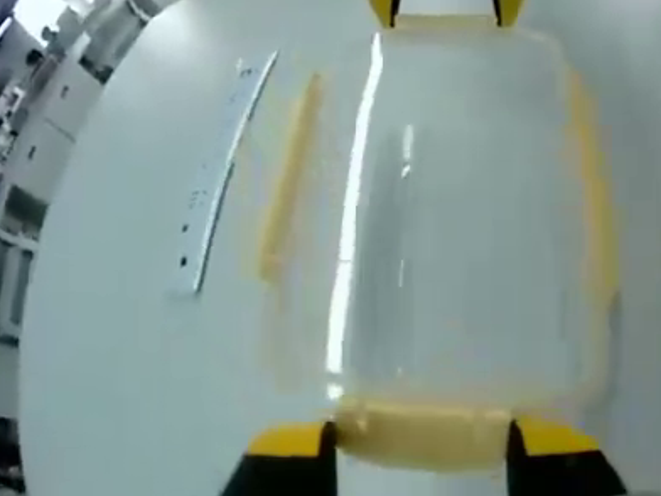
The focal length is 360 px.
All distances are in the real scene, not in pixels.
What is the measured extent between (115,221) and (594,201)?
0.503 m

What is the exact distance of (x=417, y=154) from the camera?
9.63 inches

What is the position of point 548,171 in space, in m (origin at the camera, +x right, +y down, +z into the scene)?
(0.141, -0.053, 0.198)

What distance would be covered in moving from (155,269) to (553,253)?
0.343 meters

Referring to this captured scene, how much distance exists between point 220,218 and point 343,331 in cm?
15.8

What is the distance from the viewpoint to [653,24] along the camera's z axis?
0.192 metres

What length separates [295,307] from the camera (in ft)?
0.797

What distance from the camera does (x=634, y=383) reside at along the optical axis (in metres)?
0.133

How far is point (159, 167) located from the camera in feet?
1.288

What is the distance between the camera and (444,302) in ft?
0.658

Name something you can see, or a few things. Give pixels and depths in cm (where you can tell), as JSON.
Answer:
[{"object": "white table", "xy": [123, 412]}, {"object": "yellow end latch", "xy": [422, 432], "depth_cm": 10.1}, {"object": "clear storage box", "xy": [461, 226]}, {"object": "white power strip", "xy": [216, 167], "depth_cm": 33.7}]

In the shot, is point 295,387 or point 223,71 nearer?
point 295,387

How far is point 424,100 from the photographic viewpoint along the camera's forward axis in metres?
0.261

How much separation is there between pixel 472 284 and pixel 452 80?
17.3cm

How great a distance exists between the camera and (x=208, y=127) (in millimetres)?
373

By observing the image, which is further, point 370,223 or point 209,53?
point 209,53

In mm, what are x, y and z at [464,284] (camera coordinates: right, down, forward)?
(79, 21, 199)

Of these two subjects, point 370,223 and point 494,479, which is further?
point 370,223
